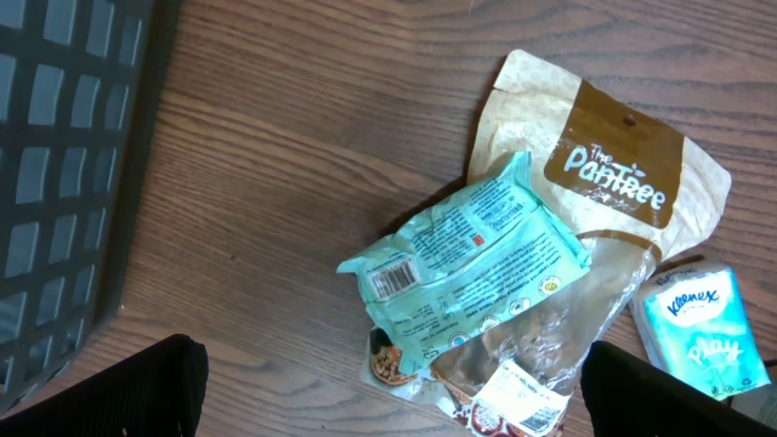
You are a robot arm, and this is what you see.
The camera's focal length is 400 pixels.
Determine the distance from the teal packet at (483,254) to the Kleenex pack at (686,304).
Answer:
About 0.121 meters.
